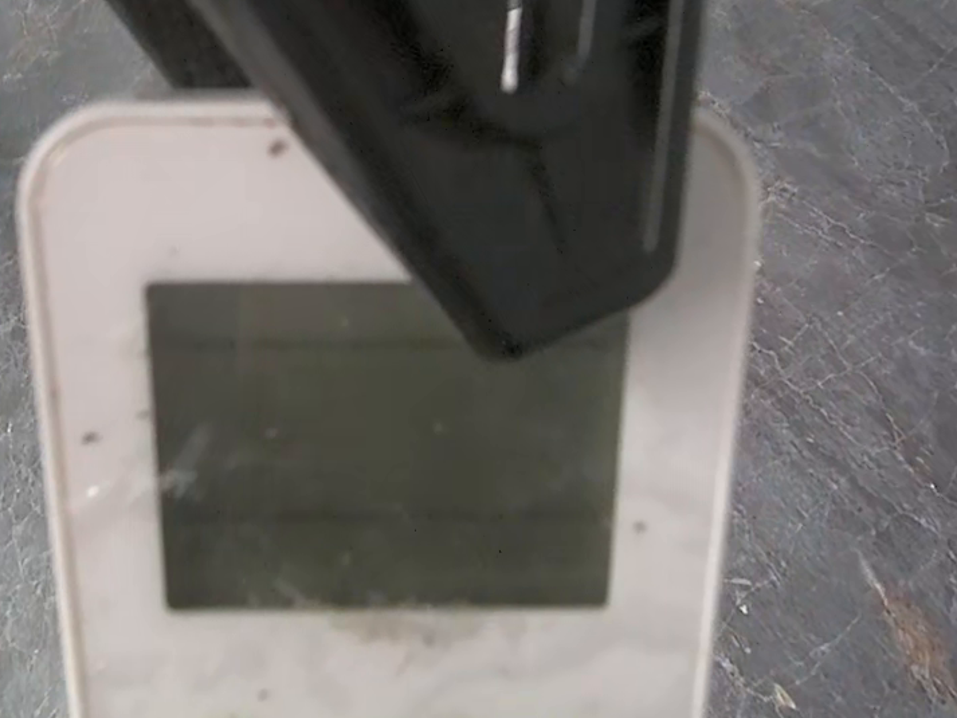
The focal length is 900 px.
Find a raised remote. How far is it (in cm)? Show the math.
Pixel: (384, 674)
Endpoints: (59, 613), (716, 613)
Size in the image = 716 - 59 = 657 px
Physical size: about 5.4 cm
Distance = focal length * physical size / size in the image = 900 * 5.4 / 657 = 7.4 cm
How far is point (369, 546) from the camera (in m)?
0.071
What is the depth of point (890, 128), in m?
0.351
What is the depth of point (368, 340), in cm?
6.6
